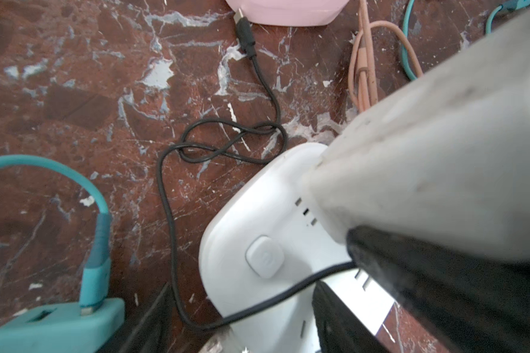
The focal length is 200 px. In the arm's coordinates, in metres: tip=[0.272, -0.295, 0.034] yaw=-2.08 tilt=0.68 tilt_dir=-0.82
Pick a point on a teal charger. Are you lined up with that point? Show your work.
Teal charger: at (64, 331)
Where the gripper would land, going straight down: (240, 295)
Offset right in the picture ≈ -0.070 m
Offset up in the picture ≈ -0.007 m
Picture right, in the arm's axes = (cos(yaw), sin(yaw)) = (cos(-2.08), sin(-2.08)) = (-0.487, -0.873)
Picture up, in the arm's axes = (-sin(yaw), cos(yaw)) = (0.873, -0.487)
Move = offset right × picture right + offset up × picture up = -0.070 × (-0.487, -0.873) + (-0.007) × (0.873, -0.487) = (0.028, 0.065) m
New position = tip + move = (0.272, -0.295) + (0.028, 0.065) = (0.300, -0.230) m
Distance to move = √(0.028² + 0.065²) = 0.071 m
Lined up (within 0.02 m)? 0.071 ≥ 0.02, so no
